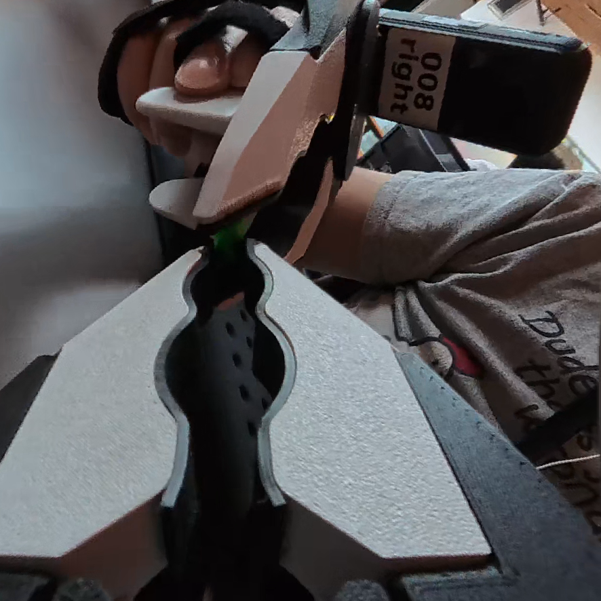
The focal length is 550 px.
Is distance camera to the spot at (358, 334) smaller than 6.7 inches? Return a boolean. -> True
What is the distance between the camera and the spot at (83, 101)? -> 13.8 inches.
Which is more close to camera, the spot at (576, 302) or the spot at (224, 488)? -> The spot at (224, 488).
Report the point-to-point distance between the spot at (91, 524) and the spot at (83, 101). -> 13.8 inches.
